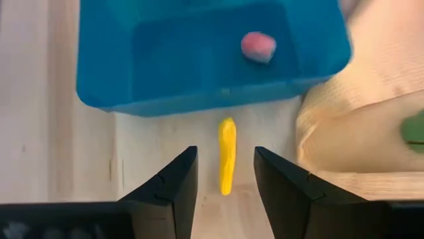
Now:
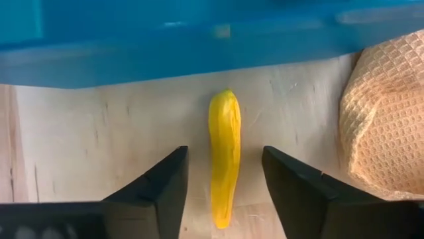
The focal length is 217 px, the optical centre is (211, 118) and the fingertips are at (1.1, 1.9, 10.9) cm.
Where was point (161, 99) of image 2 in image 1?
[191, 123]
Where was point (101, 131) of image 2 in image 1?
[159, 140]
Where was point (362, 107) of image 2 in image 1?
[306, 125]
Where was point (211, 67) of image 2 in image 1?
[219, 105]
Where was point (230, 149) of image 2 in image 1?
[230, 148]
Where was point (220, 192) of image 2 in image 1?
[224, 171]
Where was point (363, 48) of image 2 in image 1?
[305, 92]
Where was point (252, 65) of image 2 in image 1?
[242, 103]
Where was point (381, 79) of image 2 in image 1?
[316, 109]
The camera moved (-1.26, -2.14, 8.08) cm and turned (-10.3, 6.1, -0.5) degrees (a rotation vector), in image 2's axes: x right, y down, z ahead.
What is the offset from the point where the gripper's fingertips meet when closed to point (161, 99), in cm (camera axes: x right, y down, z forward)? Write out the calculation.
Match in image 1: (191, 123)
Lens distortion: small
With the camera's turn undone = (191, 123) rotated by (10.3, -6.1, 0.5) degrees = (167, 83)
Disparity in y = 83 - 99 = -16 px
Pixels from centre = 83 - 118 = -35 px
Depth = (focal length × move down - pixels from centre × move ahead) / disparity = (217 × (-2.14) - (-35) × 8.08) / (-16) = (-464.38 - (-282.8)) / (-16) = -181.58 / (-16) = 11.3 cm
Right of the camera = (x - centre x) × depth / focal length = (161 - 211) × 11.3 / 217 = -2.6 cm
Down from the camera = (y - centre y) × depth / focal length = (99 - 118) × 11.3 / 217 = -1.0 cm
From the fingertips = (right, down, depth) - fingertips = (-2.6, -1.0, 11.3) - (1.1, 1.9, 10.9) = (-3.7, -2.9, 0.4) cm
Would the fingertips close on that exact spot? no
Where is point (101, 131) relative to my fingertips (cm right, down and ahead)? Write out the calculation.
Match in image 1: (159, 140)
Lens distortion: small
With the camera's turn undone = (159, 140) rotated by (10.3, -6.1, 0.5) degrees = (134, 100)
Disparity in x = 134 - 101 = 33 px
Pixels from centre = 134 - 211 = -77 px
Depth = (focal length × move right - pixels from centre × move ahead) / disparity = (217 × (-1.26) - (-77) × 8.08) / 33 = (-273.42 - (-622.16)) / 33 = 348.74 / 33 = 10.6 cm
Right of the camera = (x - centre x) × depth / focal length = (101 - 211) × 10.6 / 217 = -5.4 cm
Down from the camera = (y - centre y) × depth / focal length = (131 - 118) × 10.6 / 217 = 0.6 cm
From the fingertips = (right, down, depth) - fingertips = (-5.4, 0.6, 10.6) - (1.1, 1.9, 10.9) = (-6.5, -1.3, -0.3) cm
Would the fingertips close on that exact spot? no
